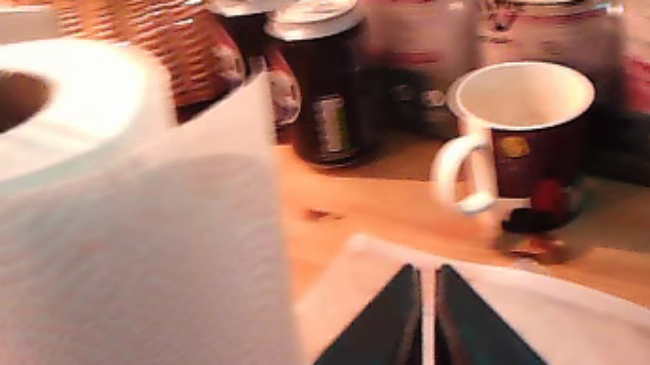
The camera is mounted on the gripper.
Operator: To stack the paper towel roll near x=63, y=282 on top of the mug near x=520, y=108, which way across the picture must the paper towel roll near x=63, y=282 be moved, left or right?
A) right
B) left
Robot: A) right
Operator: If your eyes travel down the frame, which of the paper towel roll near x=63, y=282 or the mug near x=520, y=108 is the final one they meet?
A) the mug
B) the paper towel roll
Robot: B) the paper towel roll
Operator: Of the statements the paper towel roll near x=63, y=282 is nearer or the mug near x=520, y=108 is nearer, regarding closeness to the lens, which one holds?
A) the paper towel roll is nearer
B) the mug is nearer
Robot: A) the paper towel roll is nearer
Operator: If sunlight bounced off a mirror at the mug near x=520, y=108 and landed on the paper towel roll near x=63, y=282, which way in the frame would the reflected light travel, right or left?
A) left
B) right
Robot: A) left
